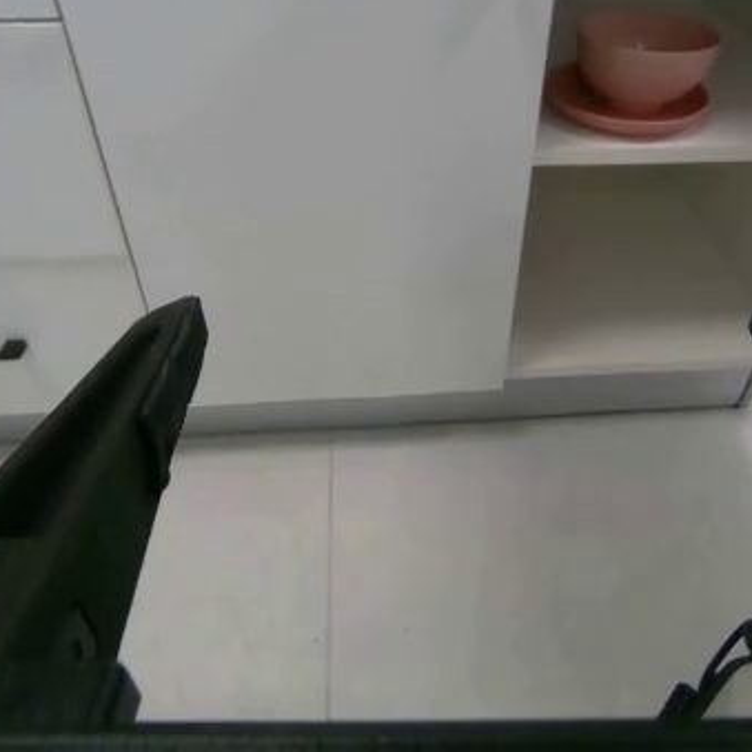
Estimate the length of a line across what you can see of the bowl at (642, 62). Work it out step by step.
True size ≈ 13.1 cm
Edge pixels: (580, 62), (713, 62)
Apparent size = 713 − 580 = 133 px
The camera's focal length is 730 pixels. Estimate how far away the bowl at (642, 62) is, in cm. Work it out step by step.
Depth = focal length × true size / apparent size = 730 × 13.1 / 133 = 71.9 cm
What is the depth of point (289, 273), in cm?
73.4
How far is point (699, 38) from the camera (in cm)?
76.4
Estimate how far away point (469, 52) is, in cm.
60.1
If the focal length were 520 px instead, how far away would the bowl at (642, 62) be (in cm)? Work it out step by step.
Depth = focal length × true size / apparent size = 520 × 13.1 / 133 = 51.2 cm
